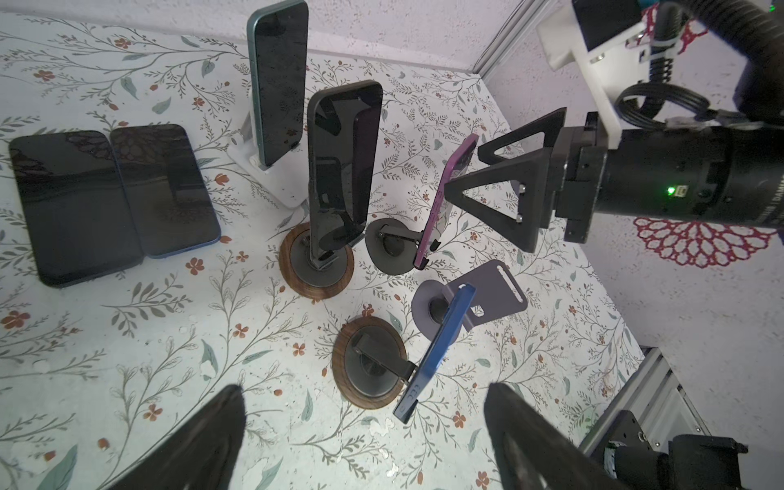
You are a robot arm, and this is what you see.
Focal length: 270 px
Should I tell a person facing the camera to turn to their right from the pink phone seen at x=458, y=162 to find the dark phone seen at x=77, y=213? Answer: yes
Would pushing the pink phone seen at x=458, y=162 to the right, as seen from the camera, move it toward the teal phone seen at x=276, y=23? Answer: no
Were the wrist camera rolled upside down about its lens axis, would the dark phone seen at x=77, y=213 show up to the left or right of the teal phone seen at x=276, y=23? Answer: right
